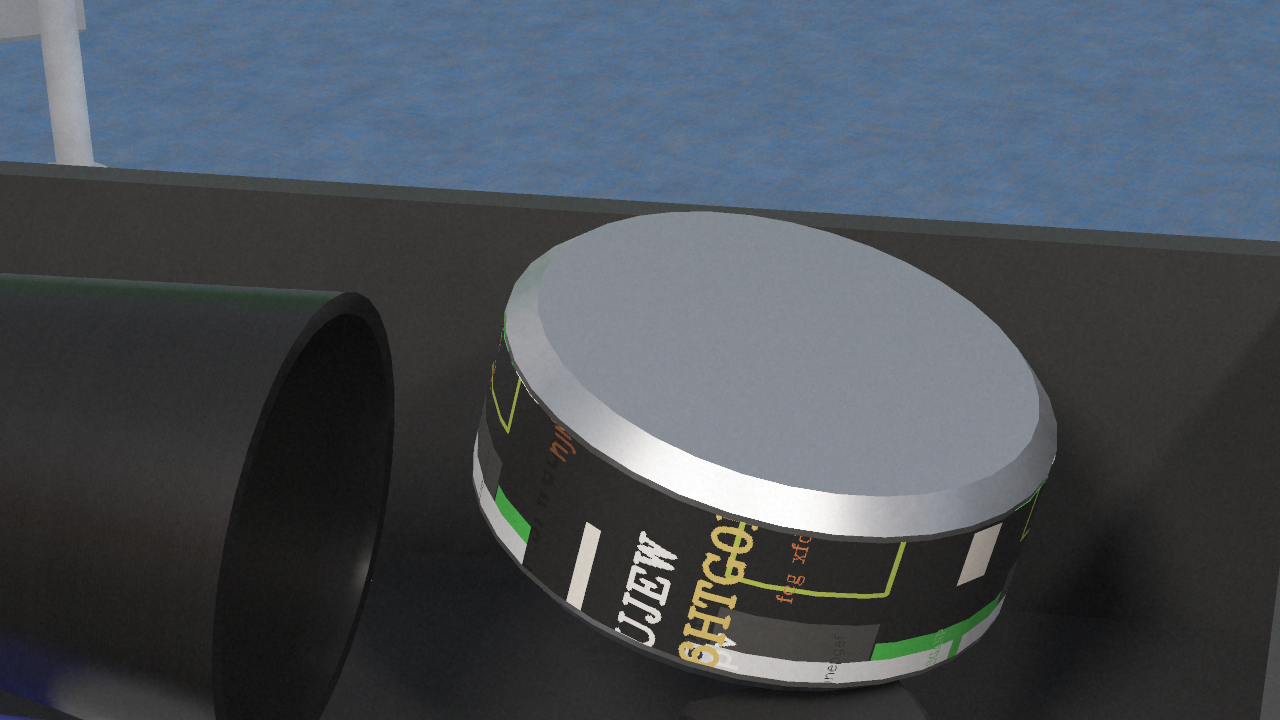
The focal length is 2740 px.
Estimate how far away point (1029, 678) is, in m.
0.475
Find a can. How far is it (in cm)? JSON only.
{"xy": [760, 450], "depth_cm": 38.1}
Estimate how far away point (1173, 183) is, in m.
3.301
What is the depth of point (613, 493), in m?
0.381
